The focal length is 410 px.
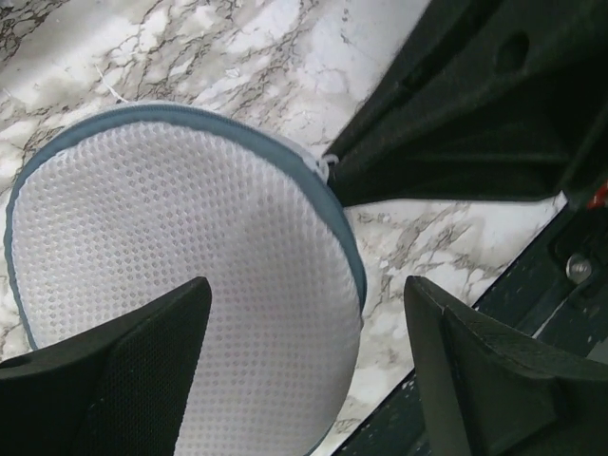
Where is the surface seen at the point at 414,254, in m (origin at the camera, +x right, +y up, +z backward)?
(0.094, -0.022, -0.344)

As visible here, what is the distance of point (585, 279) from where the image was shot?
38.2cm

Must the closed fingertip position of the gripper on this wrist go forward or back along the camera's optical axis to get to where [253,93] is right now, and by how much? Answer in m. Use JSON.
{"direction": "forward", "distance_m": 0.169}

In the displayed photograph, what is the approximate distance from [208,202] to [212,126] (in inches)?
1.02

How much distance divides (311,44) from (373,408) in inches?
11.73

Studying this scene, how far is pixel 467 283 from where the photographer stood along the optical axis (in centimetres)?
35.5

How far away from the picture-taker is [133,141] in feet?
0.478

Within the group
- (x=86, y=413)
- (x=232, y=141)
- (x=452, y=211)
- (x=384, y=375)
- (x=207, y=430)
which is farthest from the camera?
(x=452, y=211)

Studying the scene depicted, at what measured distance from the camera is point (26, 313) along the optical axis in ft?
0.590

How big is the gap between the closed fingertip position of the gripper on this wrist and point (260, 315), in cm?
2.1

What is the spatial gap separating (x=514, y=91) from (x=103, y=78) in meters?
0.279

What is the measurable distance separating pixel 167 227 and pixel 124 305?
41 mm

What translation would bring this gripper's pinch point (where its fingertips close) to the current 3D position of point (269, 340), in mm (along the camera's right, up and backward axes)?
(-14, -21, -3)

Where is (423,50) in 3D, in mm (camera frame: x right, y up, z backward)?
(32, 47, -108)

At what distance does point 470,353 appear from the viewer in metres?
0.083

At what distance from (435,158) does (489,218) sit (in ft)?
0.907

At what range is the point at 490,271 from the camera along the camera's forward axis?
36.2 centimetres

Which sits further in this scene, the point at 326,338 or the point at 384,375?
the point at 384,375

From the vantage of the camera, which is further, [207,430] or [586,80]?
[207,430]

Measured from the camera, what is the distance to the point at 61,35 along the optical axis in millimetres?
287

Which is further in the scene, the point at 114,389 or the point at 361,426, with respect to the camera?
the point at 361,426

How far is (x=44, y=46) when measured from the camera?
284 millimetres

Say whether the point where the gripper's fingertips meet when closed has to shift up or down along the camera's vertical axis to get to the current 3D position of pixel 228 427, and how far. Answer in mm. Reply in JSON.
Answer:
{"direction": "down", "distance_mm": 59}

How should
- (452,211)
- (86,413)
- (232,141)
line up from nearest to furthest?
1. (86,413)
2. (232,141)
3. (452,211)

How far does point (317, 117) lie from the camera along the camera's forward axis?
1.081ft

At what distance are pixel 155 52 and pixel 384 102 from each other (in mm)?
242

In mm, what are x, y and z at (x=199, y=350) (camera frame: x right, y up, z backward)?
(-34, -40, -136)
